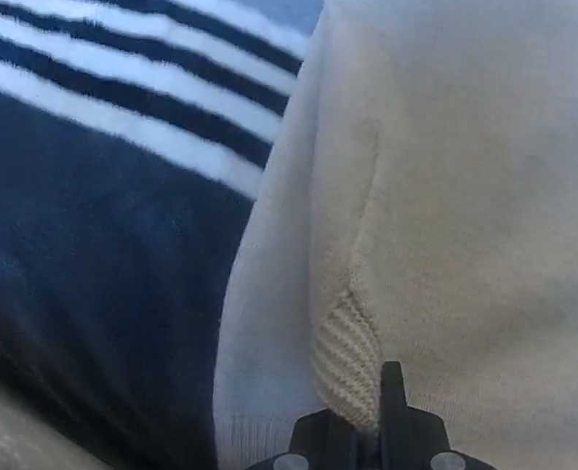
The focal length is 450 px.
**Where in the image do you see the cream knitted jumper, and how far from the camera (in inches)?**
(520, 179), 6.1 inches

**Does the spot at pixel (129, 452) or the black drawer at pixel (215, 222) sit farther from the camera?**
I can't tell, because I don't see any black drawer.

